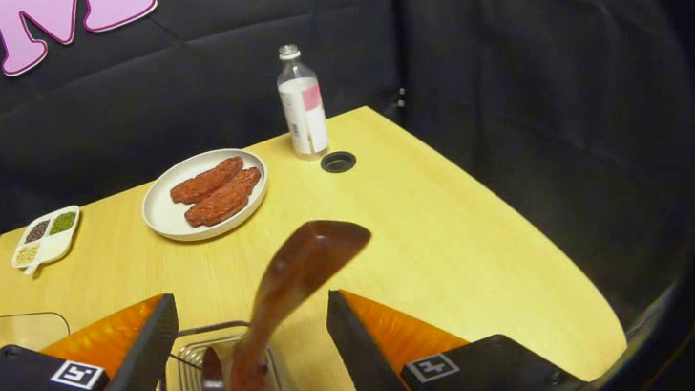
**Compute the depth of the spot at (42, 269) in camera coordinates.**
302 mm

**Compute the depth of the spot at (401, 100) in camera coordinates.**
864 mm

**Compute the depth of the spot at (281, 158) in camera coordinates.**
495 mm

